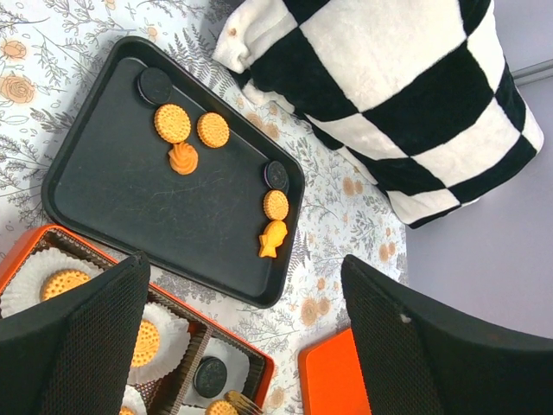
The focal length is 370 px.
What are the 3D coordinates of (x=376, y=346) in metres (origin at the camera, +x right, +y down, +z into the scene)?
(0.029, 0.041, 0.110)

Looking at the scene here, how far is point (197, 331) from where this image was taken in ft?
1.370

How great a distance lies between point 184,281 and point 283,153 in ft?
0.826

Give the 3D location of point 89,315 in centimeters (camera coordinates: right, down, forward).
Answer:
(-4.7, 2.7, 8.9)

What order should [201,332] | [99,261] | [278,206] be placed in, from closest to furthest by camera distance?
1. [99,261]
2. [201,332]
3. [278,206]

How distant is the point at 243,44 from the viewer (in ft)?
1.652

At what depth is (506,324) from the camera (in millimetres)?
807

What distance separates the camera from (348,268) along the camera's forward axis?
140 millimetres

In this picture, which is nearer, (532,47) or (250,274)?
(250,274)

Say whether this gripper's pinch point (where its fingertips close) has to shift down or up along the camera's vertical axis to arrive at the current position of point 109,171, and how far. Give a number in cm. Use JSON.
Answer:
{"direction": "up", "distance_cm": 6.0}

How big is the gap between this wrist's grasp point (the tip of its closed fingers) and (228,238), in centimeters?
36.6

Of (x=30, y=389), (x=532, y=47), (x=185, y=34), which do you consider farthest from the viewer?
(x=532, y=47)

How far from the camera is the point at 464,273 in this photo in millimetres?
875

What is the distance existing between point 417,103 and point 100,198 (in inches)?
17.16

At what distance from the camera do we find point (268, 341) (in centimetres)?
54.2

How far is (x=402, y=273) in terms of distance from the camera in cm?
89.2

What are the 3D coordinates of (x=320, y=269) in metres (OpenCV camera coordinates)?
(0.076, 0.108, 0.655)

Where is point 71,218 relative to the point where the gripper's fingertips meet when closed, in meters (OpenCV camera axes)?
(-0.195, -0.009, 0.212)

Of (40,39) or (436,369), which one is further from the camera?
(40,39)

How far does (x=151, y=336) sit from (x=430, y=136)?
1.623 feet

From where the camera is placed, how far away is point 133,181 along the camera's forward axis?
1.367 feet

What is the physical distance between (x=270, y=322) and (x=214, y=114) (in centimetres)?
31.0

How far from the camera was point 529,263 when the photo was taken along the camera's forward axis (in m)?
0.796

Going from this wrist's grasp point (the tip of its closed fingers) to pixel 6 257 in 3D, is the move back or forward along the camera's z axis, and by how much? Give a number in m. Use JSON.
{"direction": "forward", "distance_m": 0.160}

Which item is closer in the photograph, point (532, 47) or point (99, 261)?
point (99, 261)

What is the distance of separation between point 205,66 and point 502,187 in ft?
2.299

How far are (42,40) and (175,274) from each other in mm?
283
